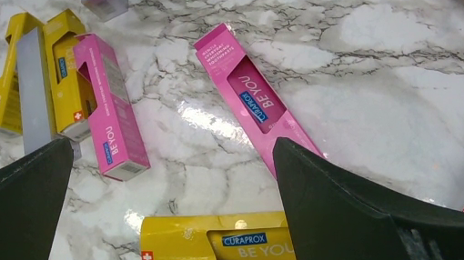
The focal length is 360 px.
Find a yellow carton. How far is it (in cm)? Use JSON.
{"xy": [4, 108], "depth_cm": 41.9}
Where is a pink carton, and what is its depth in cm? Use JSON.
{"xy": [265, 117], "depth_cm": 27.7}
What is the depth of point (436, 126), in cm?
24.8
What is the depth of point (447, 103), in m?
0.250
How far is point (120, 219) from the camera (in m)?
0.337
